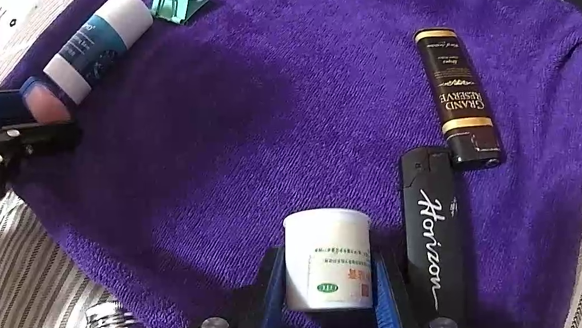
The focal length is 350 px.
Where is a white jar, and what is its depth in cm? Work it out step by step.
Position in the image: (328, 262)
Edge pixels: (326, 208), (329, 310)
Span in the image = sqrt((329 - 326)**2 + (310 - 208)**2) = 102 px
Actual span ~ 3.1 cm
Depth = focal length * actual span / span in the image = 350 * 3.1 / 102 = 10.6 cm
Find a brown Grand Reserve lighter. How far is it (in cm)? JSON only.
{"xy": [458, 96], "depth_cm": 14.6}
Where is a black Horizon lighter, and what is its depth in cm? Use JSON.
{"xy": [432, 228], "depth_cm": 12.1}
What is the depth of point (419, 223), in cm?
12.3
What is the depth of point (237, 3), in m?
0.205
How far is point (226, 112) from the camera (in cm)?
16.7
